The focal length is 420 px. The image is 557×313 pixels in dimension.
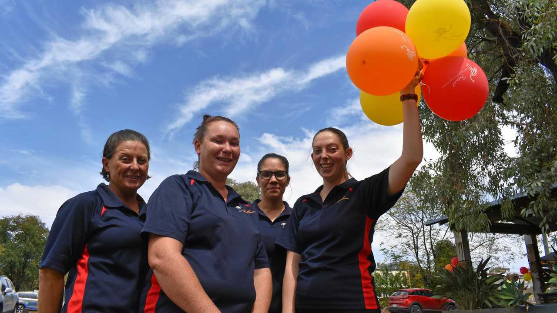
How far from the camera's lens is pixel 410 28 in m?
2.58

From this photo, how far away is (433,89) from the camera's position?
244 cm

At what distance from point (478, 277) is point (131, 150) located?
23.5ft

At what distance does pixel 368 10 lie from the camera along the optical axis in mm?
2889

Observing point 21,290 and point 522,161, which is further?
point 21,290

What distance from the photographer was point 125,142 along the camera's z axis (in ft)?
8.24

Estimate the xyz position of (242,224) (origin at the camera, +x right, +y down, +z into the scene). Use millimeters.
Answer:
(-189, 356, 2193)

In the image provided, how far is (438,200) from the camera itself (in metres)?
8.63

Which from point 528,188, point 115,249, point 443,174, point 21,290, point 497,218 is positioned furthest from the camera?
point 21,290

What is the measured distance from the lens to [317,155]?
9.16ft

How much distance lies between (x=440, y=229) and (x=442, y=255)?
6.05 ft

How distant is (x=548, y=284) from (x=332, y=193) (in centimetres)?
781

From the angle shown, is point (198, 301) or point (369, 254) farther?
point (369, 254)

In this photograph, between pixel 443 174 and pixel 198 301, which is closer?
pixel 198 301

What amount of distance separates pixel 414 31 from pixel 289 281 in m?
1.72

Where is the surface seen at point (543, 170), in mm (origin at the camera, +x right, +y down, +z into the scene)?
(4222, 218, 6637)

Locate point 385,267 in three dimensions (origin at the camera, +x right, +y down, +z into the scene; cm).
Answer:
(615, 638, 2400)

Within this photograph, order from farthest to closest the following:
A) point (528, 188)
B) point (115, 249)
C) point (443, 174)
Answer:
point (443, 174) > point (528, 188) > point (115, 249)

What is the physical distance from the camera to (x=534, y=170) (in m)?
6.92

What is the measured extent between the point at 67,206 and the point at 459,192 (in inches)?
314

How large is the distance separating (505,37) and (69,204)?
8.72 meters

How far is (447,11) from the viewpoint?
2549 mm

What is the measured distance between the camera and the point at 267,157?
3.82 metres
